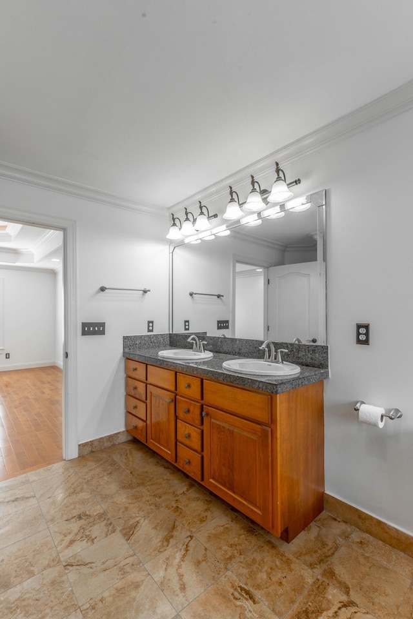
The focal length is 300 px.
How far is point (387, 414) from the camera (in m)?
1.503
